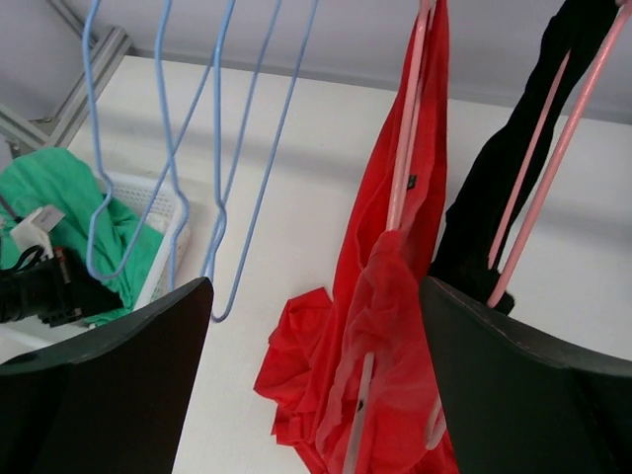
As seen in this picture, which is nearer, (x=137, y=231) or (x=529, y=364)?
(x=529, y=364)

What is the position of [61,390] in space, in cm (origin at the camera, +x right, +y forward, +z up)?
(-4.3, 6.4, -2.5)

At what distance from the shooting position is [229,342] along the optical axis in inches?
22.43

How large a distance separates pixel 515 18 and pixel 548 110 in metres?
0.316

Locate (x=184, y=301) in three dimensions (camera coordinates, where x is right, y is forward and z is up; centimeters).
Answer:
(-4.2, 12.1, -1.9)

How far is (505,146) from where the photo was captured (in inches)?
13.82

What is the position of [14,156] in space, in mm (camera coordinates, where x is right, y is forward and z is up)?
(-562, 707, 159)

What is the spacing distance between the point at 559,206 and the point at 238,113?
1.846 ft

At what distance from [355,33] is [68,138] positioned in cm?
59.8

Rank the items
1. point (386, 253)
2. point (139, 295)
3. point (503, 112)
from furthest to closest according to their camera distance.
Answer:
point (503, 112)
point (139, 295)
point (386, 253)

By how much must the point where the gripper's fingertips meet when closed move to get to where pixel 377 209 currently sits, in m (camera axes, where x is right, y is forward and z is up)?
(0.067, 0.266, 0.052)

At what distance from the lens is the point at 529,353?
3.04 inches

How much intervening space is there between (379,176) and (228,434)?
0.398 metres

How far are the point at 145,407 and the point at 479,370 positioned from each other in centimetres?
8.3

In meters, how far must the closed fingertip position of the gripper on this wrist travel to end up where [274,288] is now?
0.446

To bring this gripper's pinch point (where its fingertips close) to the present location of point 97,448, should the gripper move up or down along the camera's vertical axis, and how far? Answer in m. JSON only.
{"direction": "down", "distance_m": 0.023}

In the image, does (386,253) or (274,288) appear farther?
(274,288)

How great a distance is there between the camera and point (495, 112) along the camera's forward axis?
0.629 m

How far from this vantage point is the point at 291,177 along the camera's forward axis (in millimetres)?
652

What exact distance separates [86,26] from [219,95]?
305 millimetres

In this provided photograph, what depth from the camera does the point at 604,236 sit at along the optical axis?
20.77 inches

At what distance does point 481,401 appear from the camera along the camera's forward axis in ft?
0.310

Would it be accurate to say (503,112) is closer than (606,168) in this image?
No

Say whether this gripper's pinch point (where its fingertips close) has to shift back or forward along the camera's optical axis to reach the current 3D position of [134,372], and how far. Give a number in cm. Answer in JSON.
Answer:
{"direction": "back", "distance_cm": 6.0}

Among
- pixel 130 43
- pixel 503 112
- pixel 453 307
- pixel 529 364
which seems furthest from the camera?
pixel 130 43

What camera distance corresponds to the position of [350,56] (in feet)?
2.237

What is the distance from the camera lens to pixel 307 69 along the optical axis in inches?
29.06
